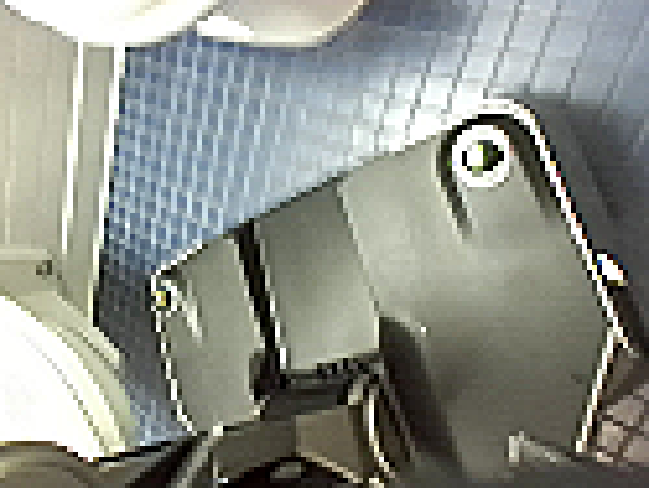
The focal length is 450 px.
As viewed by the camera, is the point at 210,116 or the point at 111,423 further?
the point at 210,116

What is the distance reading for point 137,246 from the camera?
48.31 inches

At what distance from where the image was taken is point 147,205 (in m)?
1.183

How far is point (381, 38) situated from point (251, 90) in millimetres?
305

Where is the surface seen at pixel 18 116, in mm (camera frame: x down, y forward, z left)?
(-289, 967, 693)

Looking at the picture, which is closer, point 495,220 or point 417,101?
point 495,220

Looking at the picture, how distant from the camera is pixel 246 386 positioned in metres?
0.686

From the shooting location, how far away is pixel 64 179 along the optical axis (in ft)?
3.649

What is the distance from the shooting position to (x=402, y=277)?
0.557 metres

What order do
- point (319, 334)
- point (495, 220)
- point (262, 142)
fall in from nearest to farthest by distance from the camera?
point (495, 220) → point (319, 334) → point (262, 142)

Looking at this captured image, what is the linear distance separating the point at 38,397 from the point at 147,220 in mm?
529

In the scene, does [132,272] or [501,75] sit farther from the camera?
[132,272]

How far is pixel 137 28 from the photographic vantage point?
0.534 metres

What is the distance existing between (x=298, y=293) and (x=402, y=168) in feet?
0.802

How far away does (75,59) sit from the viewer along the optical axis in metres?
1.031

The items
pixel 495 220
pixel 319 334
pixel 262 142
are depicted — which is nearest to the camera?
pixel 495 220

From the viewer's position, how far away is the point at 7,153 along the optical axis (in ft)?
3.193

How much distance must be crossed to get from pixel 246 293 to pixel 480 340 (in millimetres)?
340

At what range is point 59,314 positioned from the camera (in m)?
1.083

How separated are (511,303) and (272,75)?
2.231ft

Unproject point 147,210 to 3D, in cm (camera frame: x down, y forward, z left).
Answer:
(-9.1, 118.6, 47.6)

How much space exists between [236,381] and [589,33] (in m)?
0.719

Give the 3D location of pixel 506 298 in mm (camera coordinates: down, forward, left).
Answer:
(58, 497, -190)
